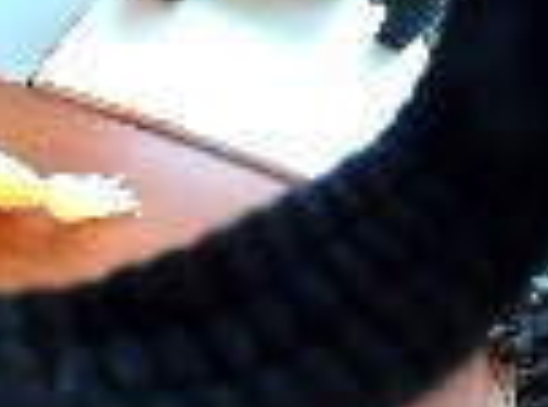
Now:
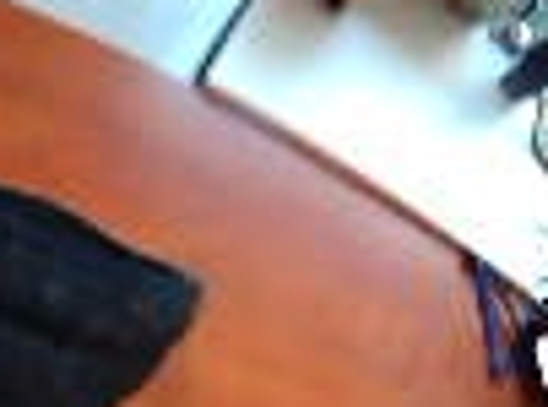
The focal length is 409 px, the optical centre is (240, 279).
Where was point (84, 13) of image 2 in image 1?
out of view
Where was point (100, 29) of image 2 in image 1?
out of view
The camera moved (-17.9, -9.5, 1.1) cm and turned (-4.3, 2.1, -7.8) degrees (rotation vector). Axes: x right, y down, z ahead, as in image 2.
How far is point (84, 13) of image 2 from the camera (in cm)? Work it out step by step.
Same point in image 1: out of view, so can't triangulate
Depth ≈ 34.1 cm
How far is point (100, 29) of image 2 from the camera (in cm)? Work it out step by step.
Same point in image 1: out of view, so can't triangulate
Depth ≈ 34.4 cm
